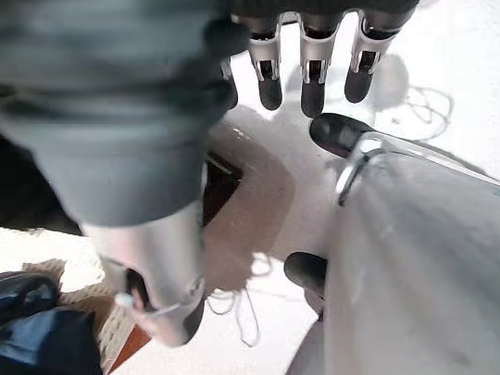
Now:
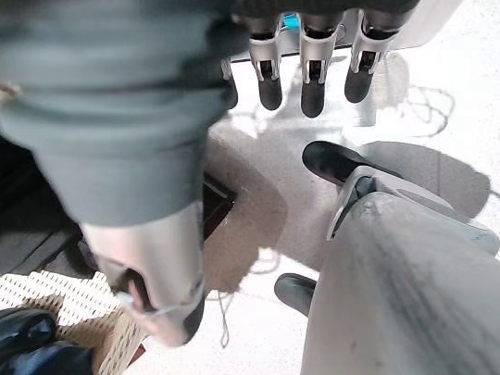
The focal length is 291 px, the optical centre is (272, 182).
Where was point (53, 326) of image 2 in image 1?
[55, 293]
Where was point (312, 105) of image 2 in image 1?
on the gripper
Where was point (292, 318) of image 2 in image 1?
[302, 299]
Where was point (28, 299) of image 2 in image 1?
[27, 264]
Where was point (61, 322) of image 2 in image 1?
[64, 289]
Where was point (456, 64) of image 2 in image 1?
[466, 24]
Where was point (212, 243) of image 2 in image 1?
[218, 224]
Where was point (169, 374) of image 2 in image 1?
[178, 363]
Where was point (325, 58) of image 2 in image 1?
on the gripper
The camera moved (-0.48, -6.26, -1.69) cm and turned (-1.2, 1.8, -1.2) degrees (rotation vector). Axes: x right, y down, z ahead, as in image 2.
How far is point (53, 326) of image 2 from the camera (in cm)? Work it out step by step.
Match in image 1: (55, 293)
Lens distortion: small
Without the rotation = (55, 293) rotated by (1.2, -1.8, 1.2) degrees = (40, 284)
Disparity in y = 284 - 326 = -42 px
Pixels from centre = 284 - 182 = 102 px
Depth = (focal length · move down - pixels from centre · move ahead) / disparity = (291 · (-6.26) - 102 · (-1.69)) / (-42) = (-1821.66 - (-172.38)) / (-42) = -1649.28 / (-42) = 39.3 cm
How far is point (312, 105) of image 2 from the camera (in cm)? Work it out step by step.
Match in image 1: it moves with the camera, so can't triangulate
Estimated depth ≈ 19.5 cm
